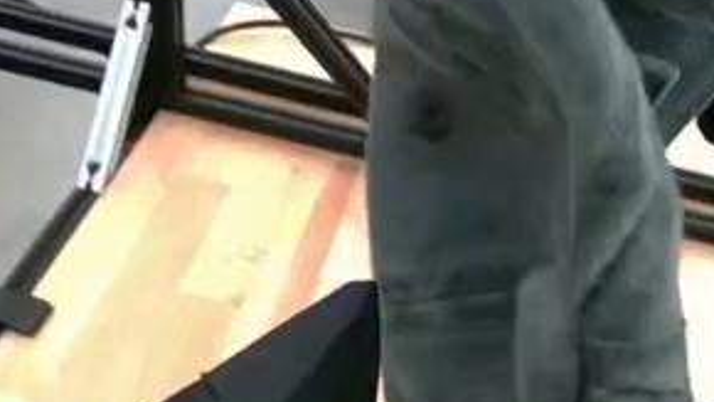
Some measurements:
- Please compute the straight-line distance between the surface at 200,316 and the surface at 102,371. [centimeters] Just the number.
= 7.2
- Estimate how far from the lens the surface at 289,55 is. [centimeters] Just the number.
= 77.7
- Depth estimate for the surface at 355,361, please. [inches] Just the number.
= 3.6
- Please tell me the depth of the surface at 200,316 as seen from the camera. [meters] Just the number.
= 0.581
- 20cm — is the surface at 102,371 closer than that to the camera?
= No.
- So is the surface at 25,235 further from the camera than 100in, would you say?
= No.
